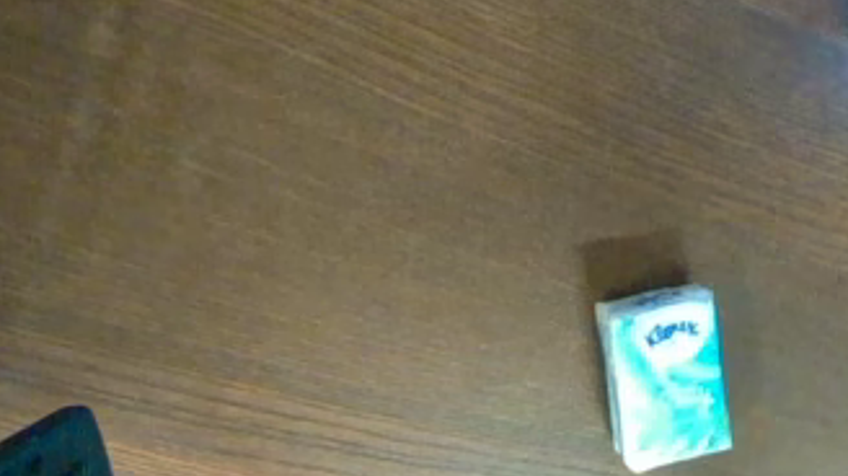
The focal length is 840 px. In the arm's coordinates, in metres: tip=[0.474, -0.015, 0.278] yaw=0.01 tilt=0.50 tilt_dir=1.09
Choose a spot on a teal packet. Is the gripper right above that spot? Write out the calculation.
Teal packet: at (657, 327)
Spot straight below the gripper: (367, 213)
Gap right in the picture ~ 0.127 m
Gap up in the picture ~ -0.050 m
Picture right, in the arm's axes = (cos(yaw), sin(yaw)) = (cos(0.01), sin(0.01)) = (1.000, 0.010)
Picture up, in the arm's axes = (-sin(yaw), cos(yaw)) = (-0.010, 1.000)
Move = gap right * picture right + gap up * picture up = 0.127 * (1.000, 0.010) + (-0.050) * (-0.010, 1.000) = (0.128, -0.049) m
New position = tip + move = (0.474, -0.015) + (0.128, -0.049) = (0.602, -0.064) m
Length of the move = sqrt(0.128**2 + (-0.049)**2) = 0.137 m
Lined up (within 0.02 m)? 0.137 >= 0.02, so no
